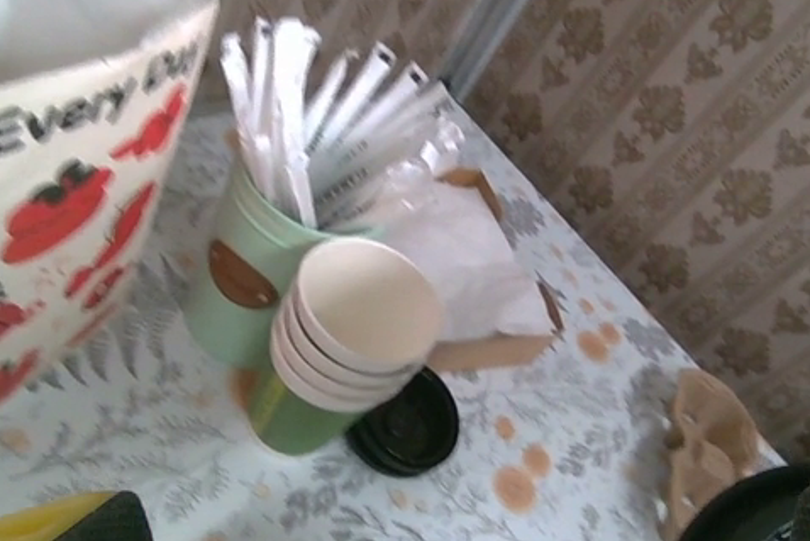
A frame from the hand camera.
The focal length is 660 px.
[request] Which vertical direction in the frame gets the black lid at 407,436 over to the cup at 366,306?
[reply] up
[request] Judging by the photo, are the gripper fingertips left of the black lid at 407,436 or right of it?
[reply] right
[request] which way from the cup at 366,306 is the gripper in the image, left or right?
[reply] right
[request] If the gripper were moved 10 cm forward, would its fingertips pass beyond the black lid at 407,436? Answer yes or no.
[reply] no
